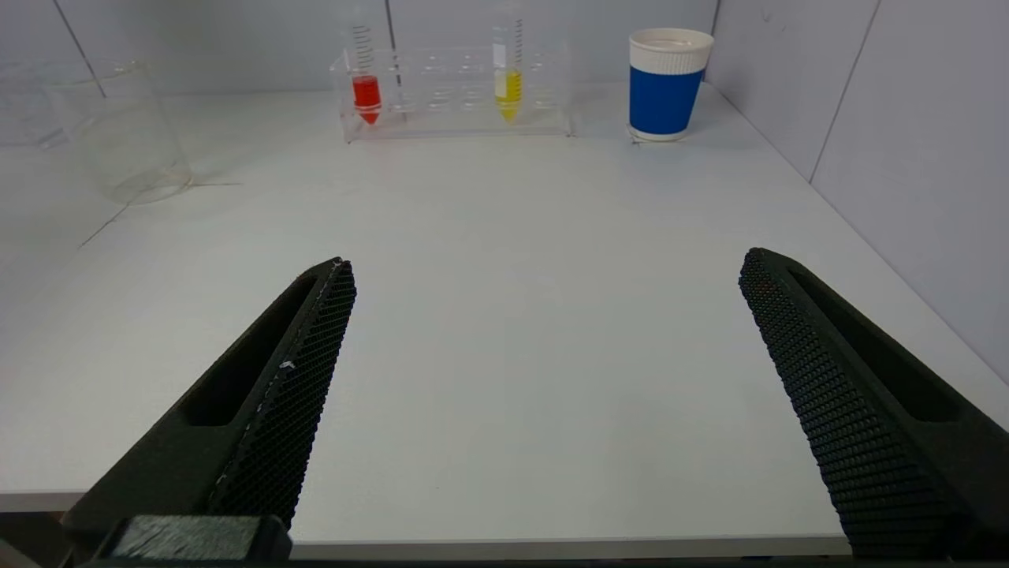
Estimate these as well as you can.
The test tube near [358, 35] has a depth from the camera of 49 cm.
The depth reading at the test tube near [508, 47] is 49 cm.
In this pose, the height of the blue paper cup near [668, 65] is 9 cm.
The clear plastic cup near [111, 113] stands 10 cm high.
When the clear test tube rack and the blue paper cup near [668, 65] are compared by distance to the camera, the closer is the blue paper cup.
